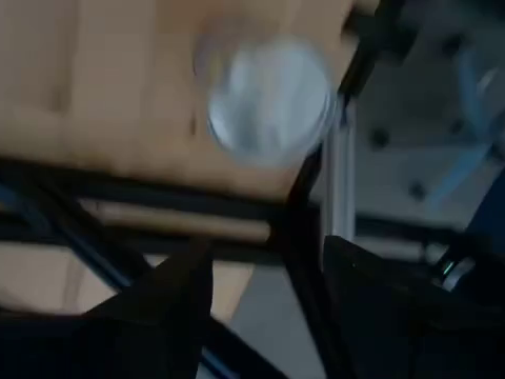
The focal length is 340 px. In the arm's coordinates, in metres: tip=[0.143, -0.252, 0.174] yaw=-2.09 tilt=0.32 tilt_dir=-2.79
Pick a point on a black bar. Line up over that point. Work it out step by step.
Black bar: pixel (114, 195)
Spot straight below the gripper: (216, 137)
Error right in the picture ≈ -0.078 m
Error up in the picture ≈ -0.084 m
Picture right, in the arm's axes = (cos(yaw), sin(yaw)) = (cos(-2.09), sin(-2.09)) = (-0.496, -0.868)
Picture up, in the arm's axes = (-sin(yaw), cos(yaw)) = (0.868, -0.496)
Move = error right × picture right + error up × picture up = -0.078 × (-0.496, -0.868) + (-0.084) × (0.868, -0.496) = (-0.034, 0.109) m
Goal = tip + move = (0.143, -0.252) + (-0.034, 0.109) = (0.109, -0.143) m
Distance to move = √((-0.034)² + 0.109²) = 0.114 m
Lined up before the move (within 0.02 m)? 0.114 ≥ 0.02, so no
